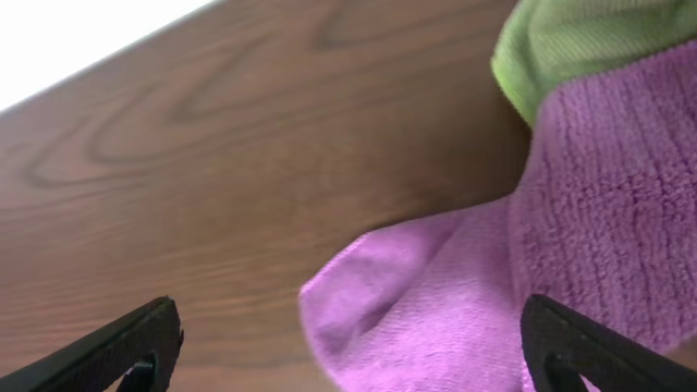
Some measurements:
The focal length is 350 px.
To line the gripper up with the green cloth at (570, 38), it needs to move 3.6 in right.
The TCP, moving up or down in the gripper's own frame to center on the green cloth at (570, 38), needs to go 2.7 in up.
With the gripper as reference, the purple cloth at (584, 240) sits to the right.
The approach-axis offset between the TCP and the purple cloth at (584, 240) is 1.6 in.
